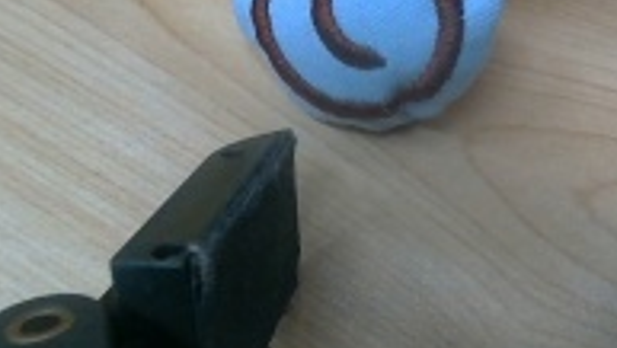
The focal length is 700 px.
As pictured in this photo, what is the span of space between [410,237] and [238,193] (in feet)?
0.130

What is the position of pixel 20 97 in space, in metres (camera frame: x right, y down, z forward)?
(-0.050, -0.014, 0.135)

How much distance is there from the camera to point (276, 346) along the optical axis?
0.105 meters

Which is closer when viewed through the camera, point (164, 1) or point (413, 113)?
point (413, 113)

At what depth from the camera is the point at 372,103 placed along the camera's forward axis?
0.357ft

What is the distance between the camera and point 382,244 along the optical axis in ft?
0.360

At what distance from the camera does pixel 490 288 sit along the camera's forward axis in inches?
4.06

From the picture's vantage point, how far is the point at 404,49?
3.91 inches

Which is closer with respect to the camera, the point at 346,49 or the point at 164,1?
the point at 346,49

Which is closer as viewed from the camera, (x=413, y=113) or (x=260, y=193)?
(x=260, y=193)

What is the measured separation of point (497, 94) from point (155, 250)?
0.237 feet

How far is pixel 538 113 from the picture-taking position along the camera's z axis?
117 mm

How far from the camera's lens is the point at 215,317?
0.070 meters

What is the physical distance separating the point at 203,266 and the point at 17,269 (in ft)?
0.202

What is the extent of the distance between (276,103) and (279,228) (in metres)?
0.043

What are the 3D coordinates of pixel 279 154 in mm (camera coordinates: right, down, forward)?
(-3, -2, 89)

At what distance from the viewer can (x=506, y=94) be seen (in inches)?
4.70

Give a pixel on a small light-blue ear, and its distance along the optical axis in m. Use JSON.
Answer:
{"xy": [378, 11], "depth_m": 0.098}
